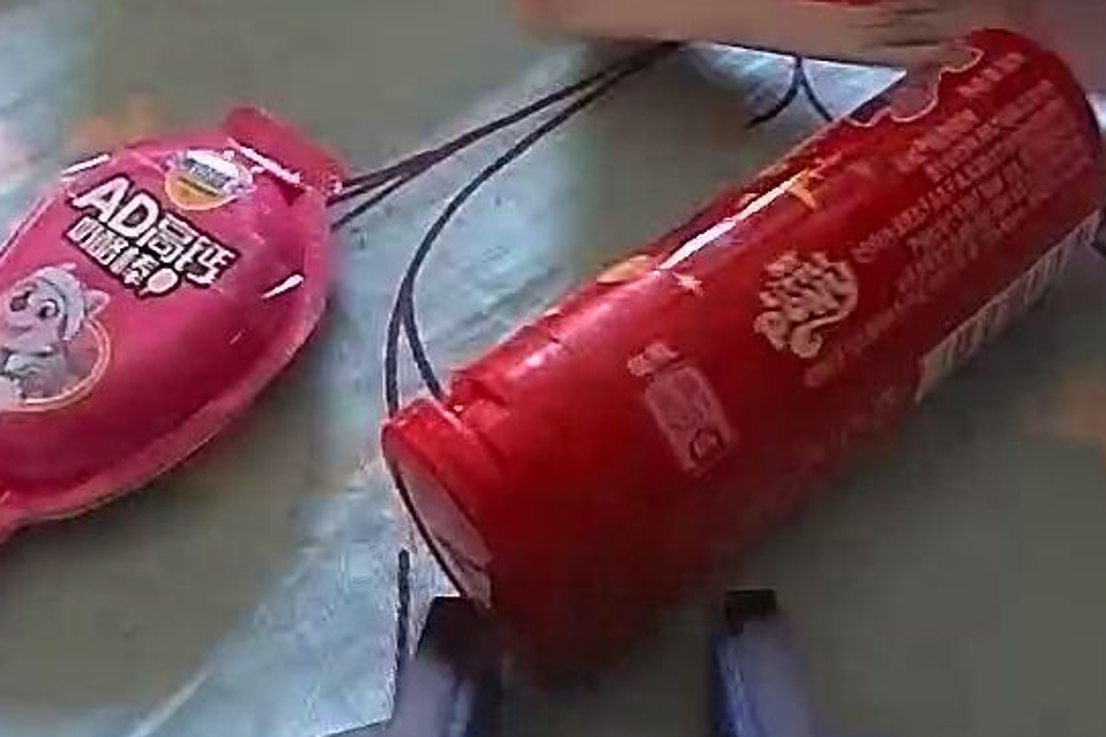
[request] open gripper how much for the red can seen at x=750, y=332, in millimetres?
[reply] 29mm.
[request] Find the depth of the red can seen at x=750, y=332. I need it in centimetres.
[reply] 12.1cm.
